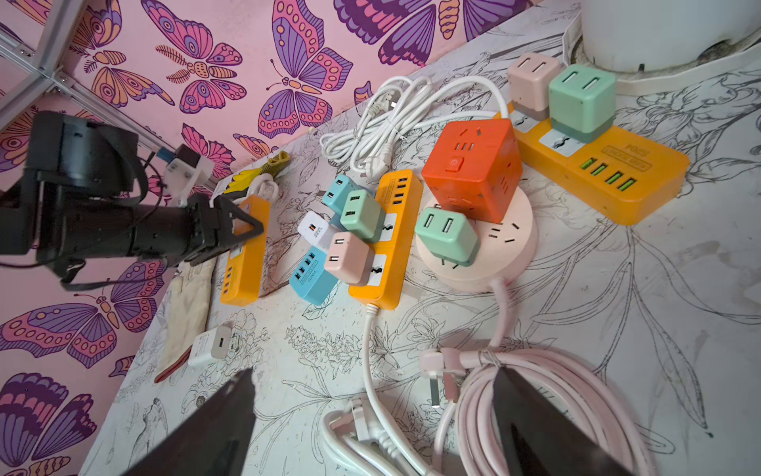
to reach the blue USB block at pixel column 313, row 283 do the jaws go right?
no
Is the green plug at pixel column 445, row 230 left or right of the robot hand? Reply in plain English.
To bring the tool in line with the green plug at pixel column 445, row 230, nudge it right.
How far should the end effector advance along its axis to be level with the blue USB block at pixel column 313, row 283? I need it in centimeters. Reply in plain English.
In the pointing direction, the distance still to close between the jaws and the blue USB block at pixel column 313, row 283 is 21.2cm.
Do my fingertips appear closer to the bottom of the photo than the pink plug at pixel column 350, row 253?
Yes.
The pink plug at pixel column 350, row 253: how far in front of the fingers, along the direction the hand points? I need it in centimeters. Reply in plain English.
The approach depth from the fingertips to the pink plug at pixel column 350, row 253 is about 17.0cm.
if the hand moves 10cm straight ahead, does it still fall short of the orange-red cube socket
yes
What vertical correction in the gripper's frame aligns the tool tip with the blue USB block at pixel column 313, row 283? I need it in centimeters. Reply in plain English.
The gripper's vertical error to the blue USB block at pixel column 313, row 283, expressed in its own frame, is 11.3cm down.
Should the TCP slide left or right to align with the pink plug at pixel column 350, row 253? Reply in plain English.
For alignment with the pink plug at pixel column 350, row 253, the direction of travel is left.
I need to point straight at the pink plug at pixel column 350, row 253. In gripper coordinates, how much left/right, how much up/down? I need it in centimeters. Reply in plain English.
To line the gripper up with the pink plug at pixel column 350, row 253 in its own frame, it should move 2.6cm left and 4.9cm down.
